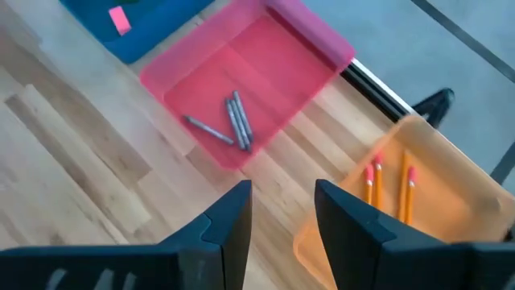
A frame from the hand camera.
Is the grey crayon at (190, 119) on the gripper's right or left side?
The grey crayon at (190, 119)? left.
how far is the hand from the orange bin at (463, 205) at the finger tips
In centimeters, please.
Distance is 42.4 centimetres.
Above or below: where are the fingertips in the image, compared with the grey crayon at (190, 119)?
In the image, the fingertips are below the grey crayon at (190, 119).
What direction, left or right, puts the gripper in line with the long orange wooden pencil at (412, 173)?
Going by the photo, right.
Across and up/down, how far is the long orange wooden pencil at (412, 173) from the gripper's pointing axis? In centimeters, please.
You'd move 21.9 centimetres right and 12.4 centimetres down.
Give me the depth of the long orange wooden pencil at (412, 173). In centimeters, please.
I'd estimate 39.8 centimetres.
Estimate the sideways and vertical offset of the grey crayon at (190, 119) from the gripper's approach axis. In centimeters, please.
It's 12.1 centimetres left and 4.7 centimetres down.
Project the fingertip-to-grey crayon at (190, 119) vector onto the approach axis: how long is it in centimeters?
28.9 centimetres along the approach axis.
